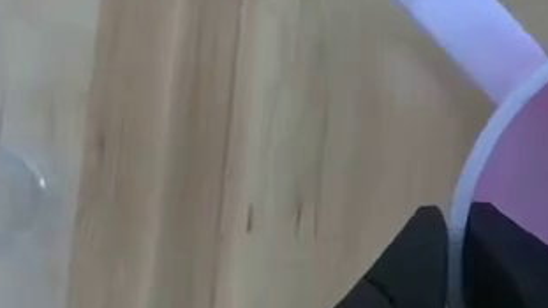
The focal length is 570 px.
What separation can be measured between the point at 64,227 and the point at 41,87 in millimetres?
77

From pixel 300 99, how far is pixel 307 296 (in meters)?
0.111

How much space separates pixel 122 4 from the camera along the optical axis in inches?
13.16

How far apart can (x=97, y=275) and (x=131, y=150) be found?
70 millimetres

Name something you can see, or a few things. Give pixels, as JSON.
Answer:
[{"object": "handle", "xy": [462, 18]}]

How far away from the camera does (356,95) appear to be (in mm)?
320

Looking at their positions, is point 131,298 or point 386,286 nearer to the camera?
point 386,286

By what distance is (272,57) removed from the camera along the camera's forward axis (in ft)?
1.068

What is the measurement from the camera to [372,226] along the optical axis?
321 millimetres

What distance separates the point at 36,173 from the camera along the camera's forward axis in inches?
13.36

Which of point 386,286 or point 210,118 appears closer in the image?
point 386,286

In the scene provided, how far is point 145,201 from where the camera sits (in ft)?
1.095

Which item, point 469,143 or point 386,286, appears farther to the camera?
point 469,143

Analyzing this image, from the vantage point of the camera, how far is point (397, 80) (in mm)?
317

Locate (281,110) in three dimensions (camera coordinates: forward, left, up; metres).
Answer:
(0.325, -0.005, 0.025)

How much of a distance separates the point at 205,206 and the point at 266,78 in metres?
0.079

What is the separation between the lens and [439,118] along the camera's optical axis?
1.029 ft

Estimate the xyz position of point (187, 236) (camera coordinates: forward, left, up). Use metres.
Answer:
(0.332, 0.045, -0.045)
